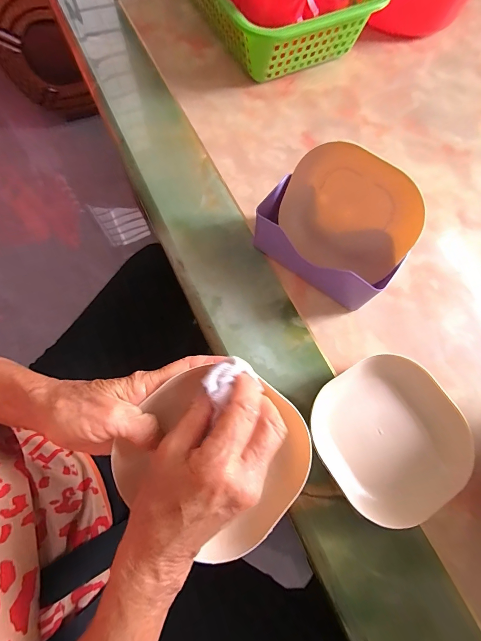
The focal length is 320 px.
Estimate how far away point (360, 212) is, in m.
0.309
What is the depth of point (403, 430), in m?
0.271
